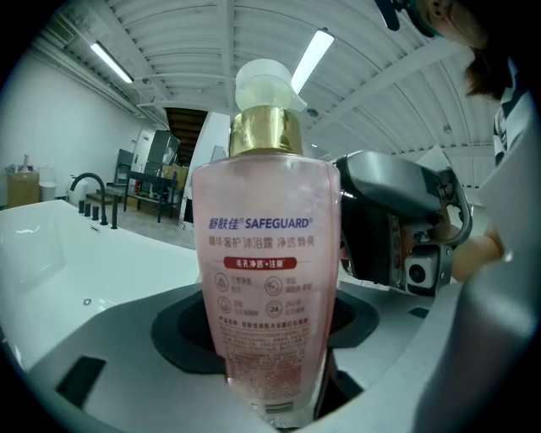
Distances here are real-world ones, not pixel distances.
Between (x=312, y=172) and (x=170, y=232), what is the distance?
2402 millimetres

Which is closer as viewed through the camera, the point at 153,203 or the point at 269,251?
the point at 269,251

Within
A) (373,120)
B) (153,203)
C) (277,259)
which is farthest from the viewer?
(153,203)

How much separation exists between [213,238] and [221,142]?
4.527 meters

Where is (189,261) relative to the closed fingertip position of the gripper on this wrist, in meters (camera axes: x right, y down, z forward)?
(-0.357, 0.150, 0.386)

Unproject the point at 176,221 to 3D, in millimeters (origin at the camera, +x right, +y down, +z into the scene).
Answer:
(-1958, 114, 2366)

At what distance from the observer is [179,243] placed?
1607 mm

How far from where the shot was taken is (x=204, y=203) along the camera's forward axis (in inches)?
2.83

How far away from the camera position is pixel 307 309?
0.068 metres

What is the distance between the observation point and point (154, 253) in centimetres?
44.3

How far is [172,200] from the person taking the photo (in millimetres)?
2356

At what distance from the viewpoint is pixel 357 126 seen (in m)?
1.824

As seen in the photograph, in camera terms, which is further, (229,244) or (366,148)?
(366,148)

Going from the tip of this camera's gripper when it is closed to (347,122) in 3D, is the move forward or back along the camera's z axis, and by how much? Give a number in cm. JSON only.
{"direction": "forward", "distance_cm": 172.5}

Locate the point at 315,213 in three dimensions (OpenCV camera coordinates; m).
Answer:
(0.026, -0.001, 0.069)

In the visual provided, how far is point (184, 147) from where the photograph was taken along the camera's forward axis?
11.078 ft

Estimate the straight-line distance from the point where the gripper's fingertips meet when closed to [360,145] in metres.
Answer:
3.461

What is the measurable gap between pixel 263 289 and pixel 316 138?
11.275 ft

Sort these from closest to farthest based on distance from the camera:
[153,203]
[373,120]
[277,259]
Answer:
1. [277,259]
2. [373,120]
3. [153,203]

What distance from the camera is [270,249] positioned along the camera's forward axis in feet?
0.219

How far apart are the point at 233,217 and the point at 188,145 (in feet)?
15.306

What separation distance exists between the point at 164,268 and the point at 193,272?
119 mm

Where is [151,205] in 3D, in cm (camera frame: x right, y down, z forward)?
(-252.9, -23.2, 219.1)

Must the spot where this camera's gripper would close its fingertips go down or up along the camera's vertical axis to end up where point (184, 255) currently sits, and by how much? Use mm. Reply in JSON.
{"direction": "down", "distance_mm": 135}

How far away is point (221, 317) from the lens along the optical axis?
70 mm

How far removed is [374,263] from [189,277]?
0.528 meters
